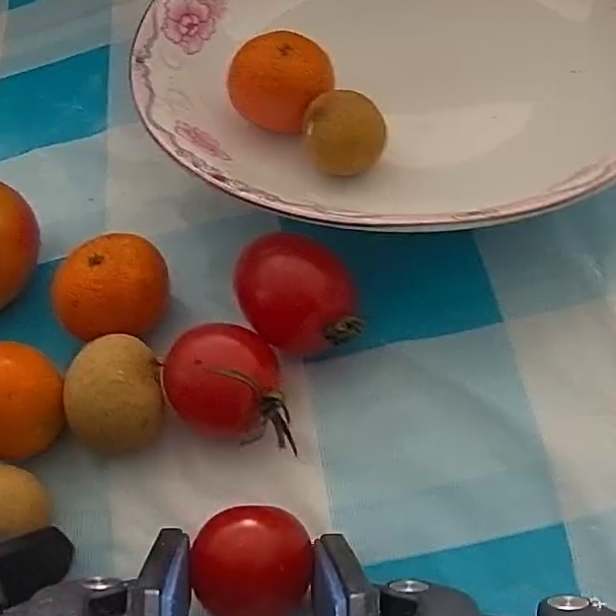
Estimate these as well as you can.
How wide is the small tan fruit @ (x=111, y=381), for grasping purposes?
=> Around 2.5 centimetres
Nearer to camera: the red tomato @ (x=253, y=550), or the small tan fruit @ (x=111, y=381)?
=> The red tomato
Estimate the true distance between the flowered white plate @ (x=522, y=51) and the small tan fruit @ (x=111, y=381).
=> Around 17.9 centimetres
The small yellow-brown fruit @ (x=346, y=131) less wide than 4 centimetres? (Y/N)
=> Y
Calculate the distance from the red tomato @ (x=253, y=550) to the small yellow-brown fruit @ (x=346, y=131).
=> Around 12.4 centimetres
